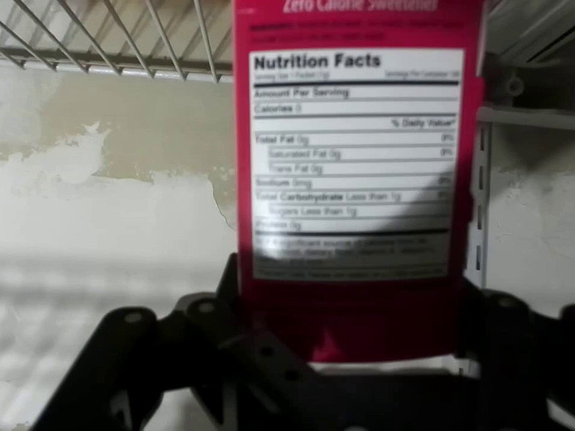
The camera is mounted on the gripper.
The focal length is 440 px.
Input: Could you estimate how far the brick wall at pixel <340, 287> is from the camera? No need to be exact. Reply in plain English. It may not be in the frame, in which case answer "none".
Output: none
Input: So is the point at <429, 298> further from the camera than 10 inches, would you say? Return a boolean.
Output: False
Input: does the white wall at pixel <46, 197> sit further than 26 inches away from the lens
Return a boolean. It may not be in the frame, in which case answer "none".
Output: False
